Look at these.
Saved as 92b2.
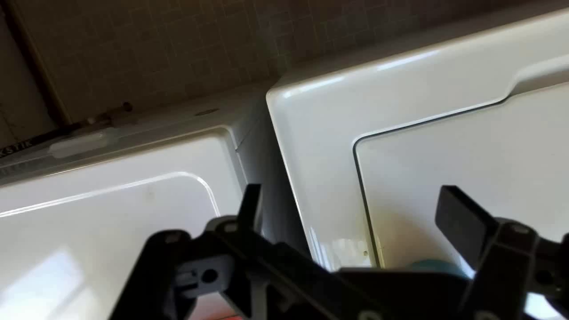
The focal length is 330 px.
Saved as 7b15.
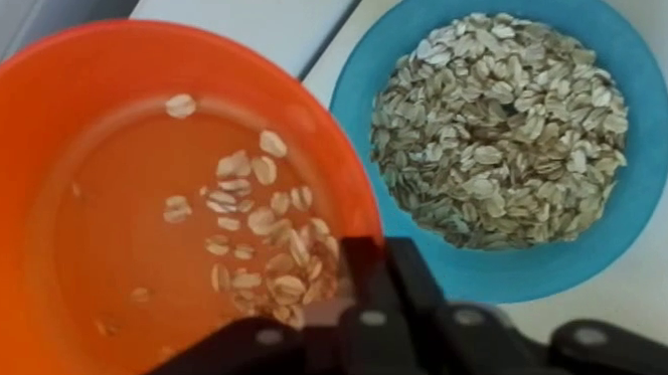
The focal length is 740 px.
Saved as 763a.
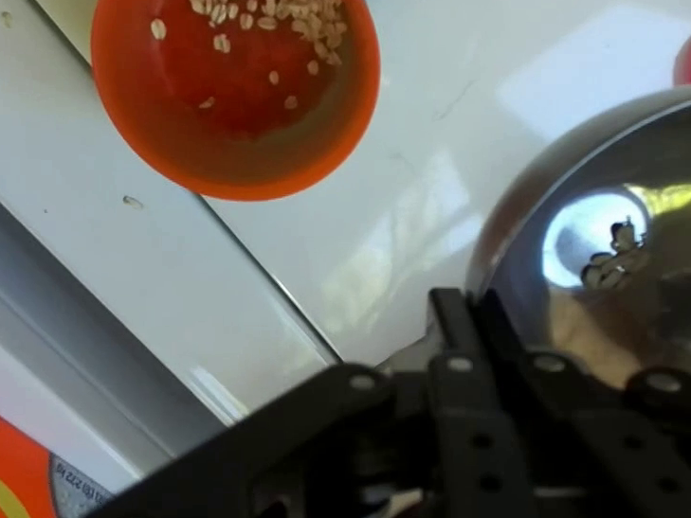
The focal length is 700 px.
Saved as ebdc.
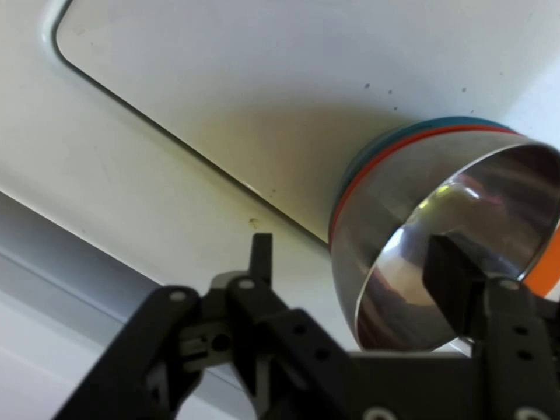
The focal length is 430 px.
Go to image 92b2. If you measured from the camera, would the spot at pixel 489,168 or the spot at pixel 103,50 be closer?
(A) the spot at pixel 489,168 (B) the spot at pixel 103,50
A
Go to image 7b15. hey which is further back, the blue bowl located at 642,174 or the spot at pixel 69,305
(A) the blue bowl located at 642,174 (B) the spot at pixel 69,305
A
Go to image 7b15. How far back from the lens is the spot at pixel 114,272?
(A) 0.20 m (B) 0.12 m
A
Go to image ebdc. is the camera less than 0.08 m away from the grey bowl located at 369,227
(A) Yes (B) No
B
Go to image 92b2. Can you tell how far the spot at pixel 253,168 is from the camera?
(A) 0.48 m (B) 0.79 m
A
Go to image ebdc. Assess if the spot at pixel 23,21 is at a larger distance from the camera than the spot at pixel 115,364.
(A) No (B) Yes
B
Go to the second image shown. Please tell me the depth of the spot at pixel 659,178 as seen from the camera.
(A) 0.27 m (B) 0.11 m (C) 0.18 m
A
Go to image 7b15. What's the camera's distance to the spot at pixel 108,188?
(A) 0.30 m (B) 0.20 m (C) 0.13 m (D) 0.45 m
B
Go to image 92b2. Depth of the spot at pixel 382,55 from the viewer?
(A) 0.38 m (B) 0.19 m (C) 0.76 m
A
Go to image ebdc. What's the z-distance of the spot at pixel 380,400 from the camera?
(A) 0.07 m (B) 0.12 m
A
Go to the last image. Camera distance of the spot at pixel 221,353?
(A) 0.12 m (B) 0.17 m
A
